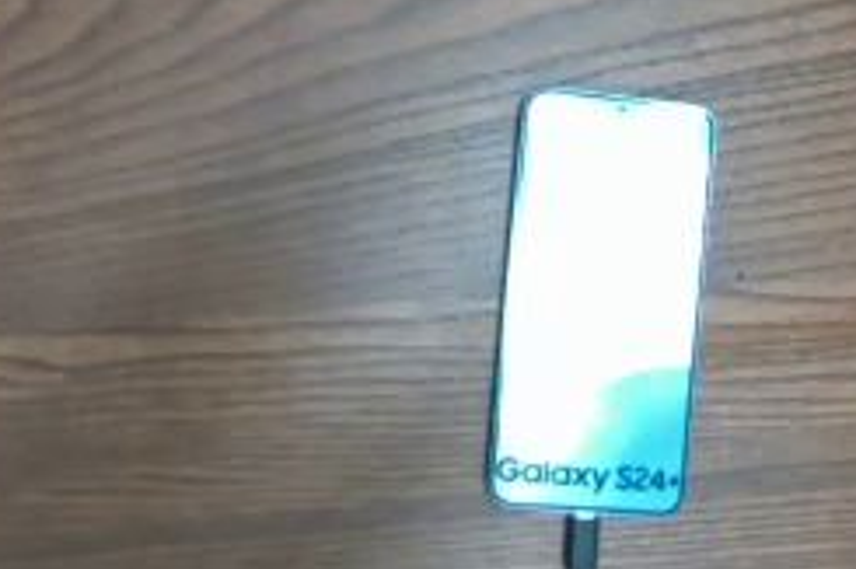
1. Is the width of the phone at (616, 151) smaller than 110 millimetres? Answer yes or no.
yes
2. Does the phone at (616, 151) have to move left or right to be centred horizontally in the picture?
left
